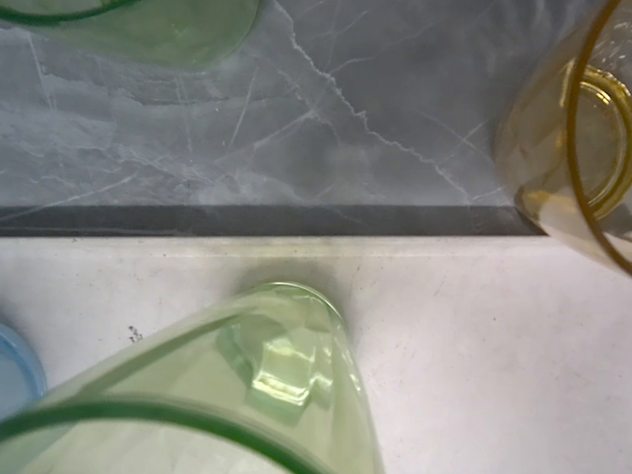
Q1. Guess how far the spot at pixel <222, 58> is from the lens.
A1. Around 192 mm.

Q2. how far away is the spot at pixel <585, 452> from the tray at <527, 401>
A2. Approximately 40 mm.

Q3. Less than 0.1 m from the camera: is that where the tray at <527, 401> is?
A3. no

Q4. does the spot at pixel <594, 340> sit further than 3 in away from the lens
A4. yes

